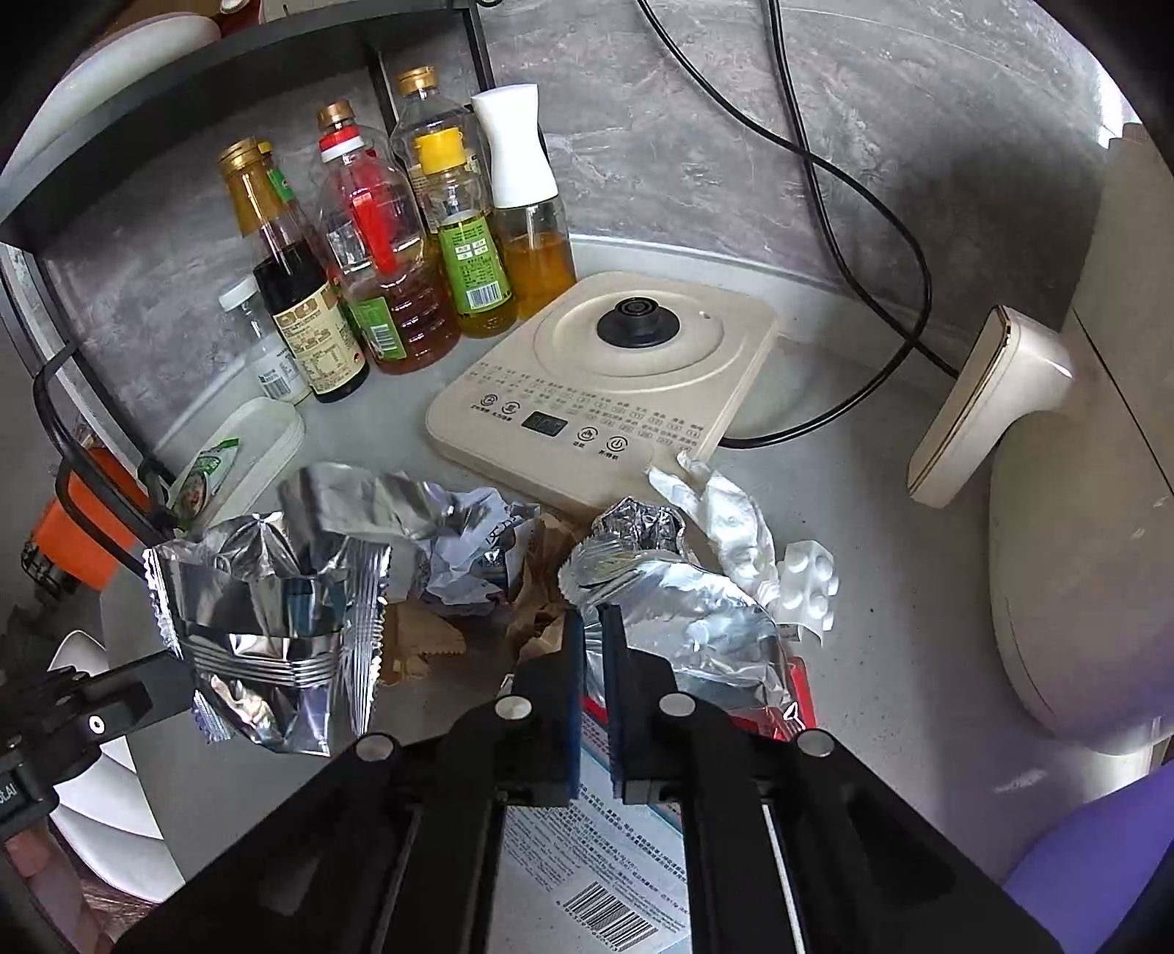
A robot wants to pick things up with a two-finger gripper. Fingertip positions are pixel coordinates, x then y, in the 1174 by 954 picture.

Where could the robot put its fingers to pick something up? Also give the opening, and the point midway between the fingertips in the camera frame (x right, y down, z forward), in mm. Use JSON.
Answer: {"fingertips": [[591, 320], [673, 325]], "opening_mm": 58, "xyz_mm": [30, -124, 291]}

